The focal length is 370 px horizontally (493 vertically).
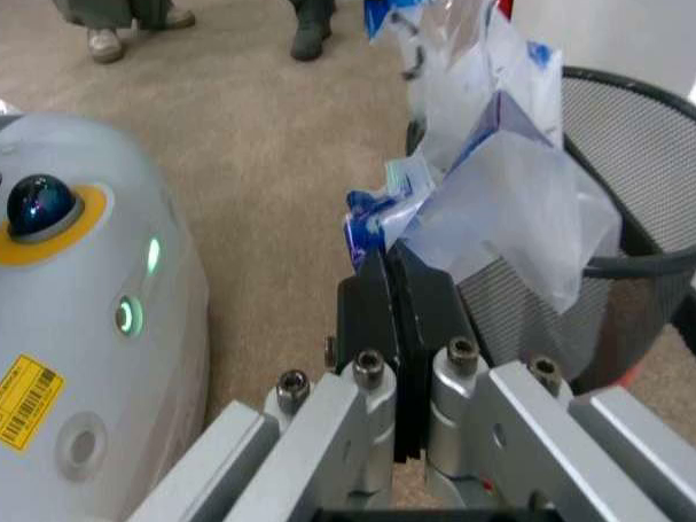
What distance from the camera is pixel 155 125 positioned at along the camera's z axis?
97.0 centimetres

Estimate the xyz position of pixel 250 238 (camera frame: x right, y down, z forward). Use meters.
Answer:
(-0.177, -0.031, 0.672)

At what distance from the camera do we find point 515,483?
0.073 metres

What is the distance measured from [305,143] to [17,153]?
0.560 meters

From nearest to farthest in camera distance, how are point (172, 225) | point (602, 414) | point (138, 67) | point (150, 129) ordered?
point (602, 414) < point (172, 225) < point (150, 129) < point (138, 67)

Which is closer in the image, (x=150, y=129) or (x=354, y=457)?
(x=354, y=457)

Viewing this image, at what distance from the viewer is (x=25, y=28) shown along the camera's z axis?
162.6cm

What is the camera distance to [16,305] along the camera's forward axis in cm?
25.9

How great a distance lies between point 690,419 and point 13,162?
0.757m

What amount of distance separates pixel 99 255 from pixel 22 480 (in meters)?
0.126

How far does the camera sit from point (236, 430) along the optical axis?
73 millimetres

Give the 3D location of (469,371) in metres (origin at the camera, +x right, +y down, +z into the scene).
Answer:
(0.028, 0.019, 0.088)

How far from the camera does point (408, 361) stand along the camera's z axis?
0.095 metres

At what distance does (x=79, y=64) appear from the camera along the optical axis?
1.300 meters

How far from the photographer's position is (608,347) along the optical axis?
254mm

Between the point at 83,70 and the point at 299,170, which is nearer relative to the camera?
the point at 299,170

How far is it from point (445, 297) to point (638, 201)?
0.326 meters

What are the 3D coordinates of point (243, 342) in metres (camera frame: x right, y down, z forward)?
(-0.150, 0.087, 0.530)

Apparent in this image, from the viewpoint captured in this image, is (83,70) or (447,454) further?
(83,70)

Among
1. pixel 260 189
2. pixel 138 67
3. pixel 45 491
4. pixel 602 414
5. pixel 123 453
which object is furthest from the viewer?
pixel 138 67

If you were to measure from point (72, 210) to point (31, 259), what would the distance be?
0.134 feet

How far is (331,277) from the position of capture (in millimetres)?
600

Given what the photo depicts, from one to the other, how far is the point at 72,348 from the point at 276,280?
0.344 meters
